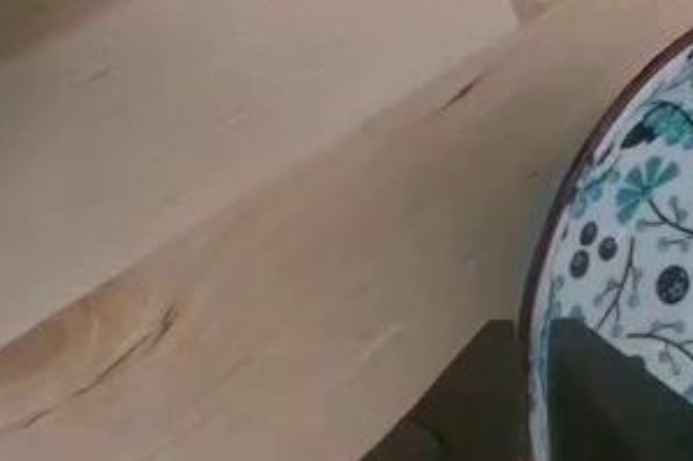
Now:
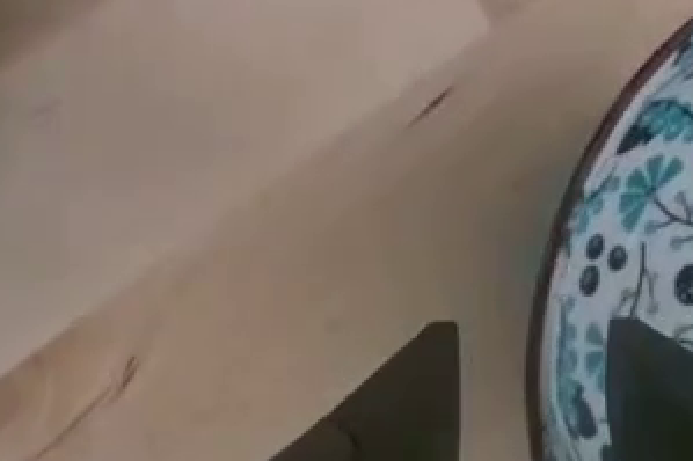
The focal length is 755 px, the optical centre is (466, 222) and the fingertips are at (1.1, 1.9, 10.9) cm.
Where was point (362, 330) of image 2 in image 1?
[381, 296]
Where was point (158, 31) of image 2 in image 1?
[218, 6]
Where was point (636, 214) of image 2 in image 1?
[630, 209]
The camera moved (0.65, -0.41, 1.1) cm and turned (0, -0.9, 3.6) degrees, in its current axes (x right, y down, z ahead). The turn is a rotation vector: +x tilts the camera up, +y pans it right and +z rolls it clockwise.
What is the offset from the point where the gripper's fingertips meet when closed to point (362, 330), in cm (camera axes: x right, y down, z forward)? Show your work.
Match in image 1: (381, 296)
Lens distortion: small
Without the rotation = (381, 296) rotated by (0, 0.9, -3.6) degrees = (398, 301)
Parallax in x = 398 − 362 = 36 px
Pixels from centre = 398 − 466 = -68 px
Depth = (focal length × move right − pixels from centre × move ahead) ÷ parallax = (755 × 0.65 − (-68) × 1.1) ÷ 36 = (490.75 − (-74.8)) ÷ 36 = 565.55 ÷ 36 = 15.7 cm
Right of the camera = (x − centre x) × depth ÷ focal length = (362 − 466) × 15.7 ÷ 755 = -2.2 cm
Down from the camera = (y − centre y) × depth ÷ focal length = (330 − 222) × 15.7 ÷ 755 = 2.2 cm
From the fingertips = (right, down, depth) − fingertips = (-2.2, 2.2, 15.7) − (1.1, 1.9, 10.9) = (-3.3, 0.3, 4.8) cm
Between the fingers? no
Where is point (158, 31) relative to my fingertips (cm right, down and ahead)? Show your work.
Match in image 1: (218, 6)
Lens distortion: small
Without the rotation = (218, 6) rotated by (0, 0.9, -3.6) degrees = (218, 23)
Parallax in x = 218 − 158 = 60 px
Pixels from centre = 218 − 466 = -248 px
Depth = (focal length × move right − pixels from centre × move ahead) ÷ parallax = (755 × 0.65 − (-248) × 1.1) ÷ 60 = (490.75 − (-272.8)) ÷ 60 = 763.55 ÷ 60 = 12.7 cm
Right of the camera = (x − centre x) × depth ÷ focal length = (158 − 466) × 12.7 ÷ 755 = -5.2 cm
Down from the camera = (y − centre y) × depth ÷ focal length = (31 − 222) × 12.7 ÷ 755 = -3.2 cm
From the fingertips = (right, down, depth) − fingertips = (-5.2, -3.2, 12.7) − (1.1, 1.9, 10.9) = (-6.3, -5.1, 1.8) cm
Between the fingers? no
